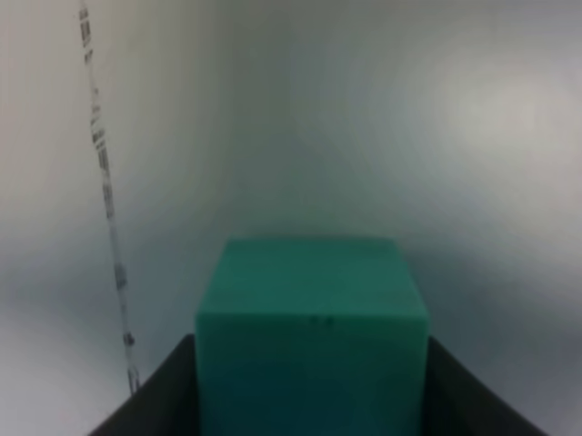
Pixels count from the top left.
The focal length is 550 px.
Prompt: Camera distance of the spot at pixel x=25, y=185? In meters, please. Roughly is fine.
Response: around 0.15 meters

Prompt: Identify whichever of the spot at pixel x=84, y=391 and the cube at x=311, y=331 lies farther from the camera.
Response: the spot at pixel x=84, y=391

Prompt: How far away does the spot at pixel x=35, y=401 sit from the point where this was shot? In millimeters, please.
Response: around 169 millimeters

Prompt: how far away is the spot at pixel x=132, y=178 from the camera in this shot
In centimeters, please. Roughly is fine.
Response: around 14 centimeters

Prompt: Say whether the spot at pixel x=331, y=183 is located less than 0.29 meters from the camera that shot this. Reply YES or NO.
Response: YES

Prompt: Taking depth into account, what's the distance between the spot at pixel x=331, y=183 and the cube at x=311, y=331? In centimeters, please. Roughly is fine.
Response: around 5 centimeters

